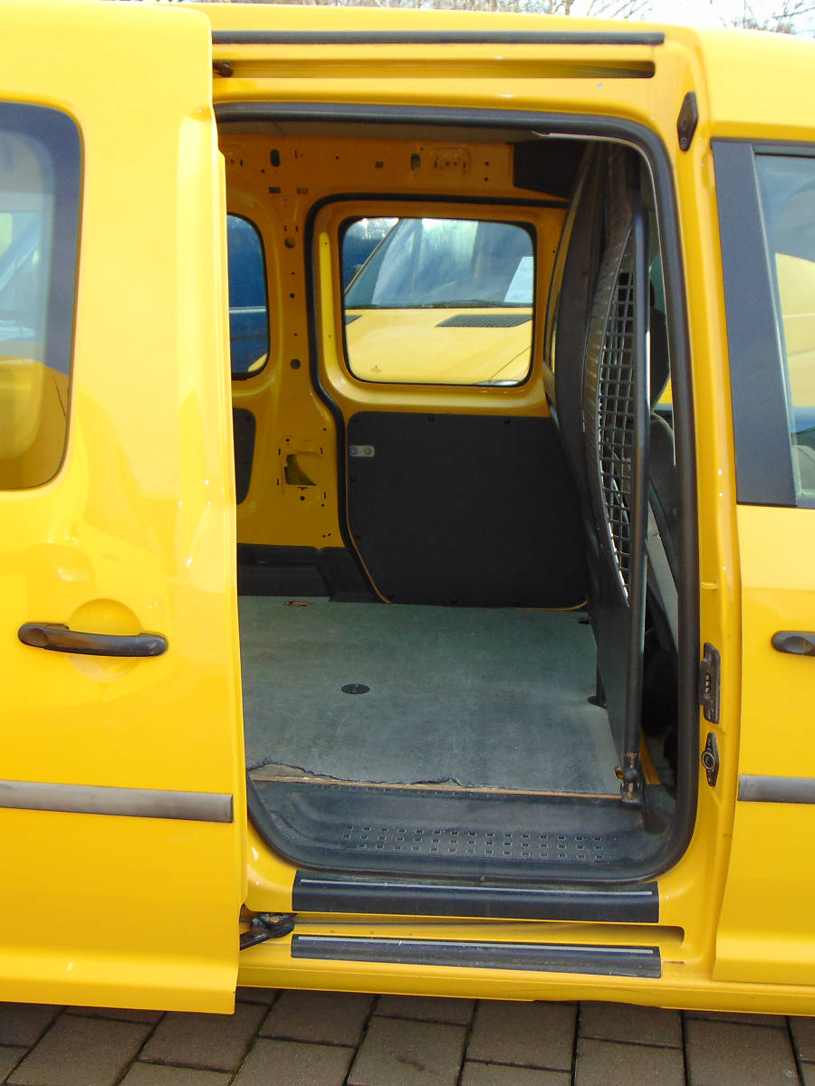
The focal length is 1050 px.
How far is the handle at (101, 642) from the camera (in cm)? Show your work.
Opposite edges: (17, 633), (166, 649)
Real size ~ 20.6 cm
Size in pixels = sqrt((166 - 17)**2 + (649 - 633)**2) = 150 px
Distance = focal length * real size / size in pixels = 1050 * 20.6 / 150 = 144.2 cm
